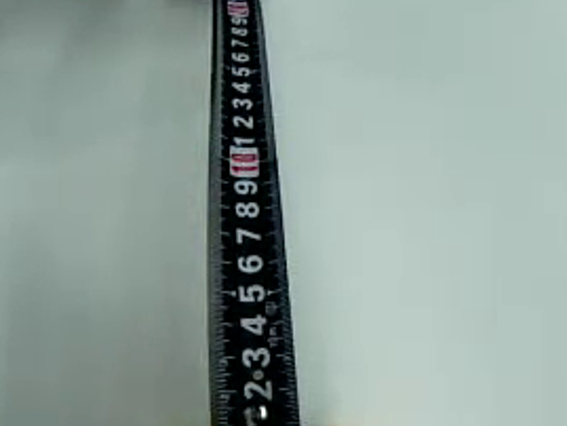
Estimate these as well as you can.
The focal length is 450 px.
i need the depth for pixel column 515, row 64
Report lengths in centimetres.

21.3

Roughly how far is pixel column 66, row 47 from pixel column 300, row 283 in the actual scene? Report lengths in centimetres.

18.2

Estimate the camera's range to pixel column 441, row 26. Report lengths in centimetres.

22.4

